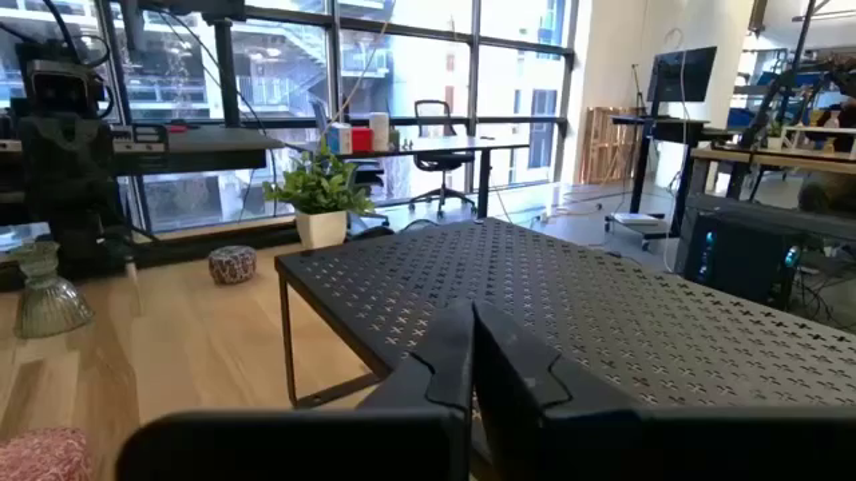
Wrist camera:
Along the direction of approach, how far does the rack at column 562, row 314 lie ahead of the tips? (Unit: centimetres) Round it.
12 centimeters more.

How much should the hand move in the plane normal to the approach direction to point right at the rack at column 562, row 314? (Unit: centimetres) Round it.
You'd move 6 centimeters to the right and 7 centimeters down.

